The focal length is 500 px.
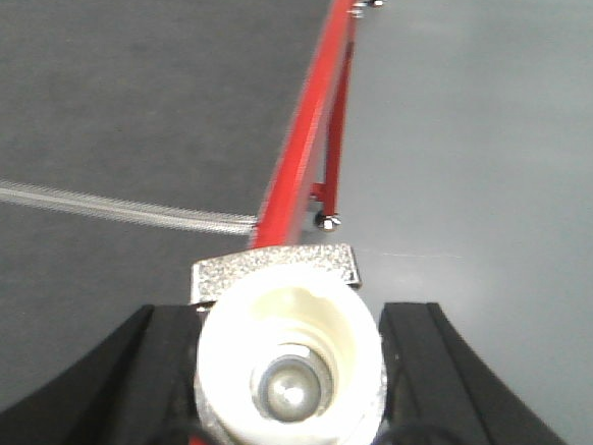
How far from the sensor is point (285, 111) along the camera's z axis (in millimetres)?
680

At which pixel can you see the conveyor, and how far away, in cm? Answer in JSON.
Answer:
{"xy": [121, 93], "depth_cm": 69.9}

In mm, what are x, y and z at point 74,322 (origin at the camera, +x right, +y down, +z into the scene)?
(-209, 94, 476)

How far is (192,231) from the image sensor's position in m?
0.546

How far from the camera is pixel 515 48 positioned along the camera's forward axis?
223.2 centimetres

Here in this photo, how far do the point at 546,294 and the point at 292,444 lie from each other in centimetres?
160.5

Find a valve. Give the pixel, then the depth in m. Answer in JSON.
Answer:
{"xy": [288, 362], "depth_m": 0.115}

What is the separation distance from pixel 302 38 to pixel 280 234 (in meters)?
0.382

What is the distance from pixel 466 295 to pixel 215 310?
1.507 meters

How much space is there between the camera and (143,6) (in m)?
0.817

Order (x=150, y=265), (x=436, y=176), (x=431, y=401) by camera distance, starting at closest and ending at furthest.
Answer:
(x=431, y=401) < (x=150, y=265) < (x=436, y=176)

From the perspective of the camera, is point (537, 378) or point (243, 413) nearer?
point (243, 413)

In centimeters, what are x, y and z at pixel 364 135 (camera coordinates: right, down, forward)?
(25.5, -32.6, 188.1)

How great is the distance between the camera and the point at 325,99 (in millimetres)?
721

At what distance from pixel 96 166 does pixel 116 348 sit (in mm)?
562

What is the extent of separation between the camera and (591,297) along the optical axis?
4.923 feet

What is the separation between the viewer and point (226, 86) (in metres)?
0.711

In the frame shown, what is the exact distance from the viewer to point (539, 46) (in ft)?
7.338

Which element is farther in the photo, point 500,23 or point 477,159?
point 500,23
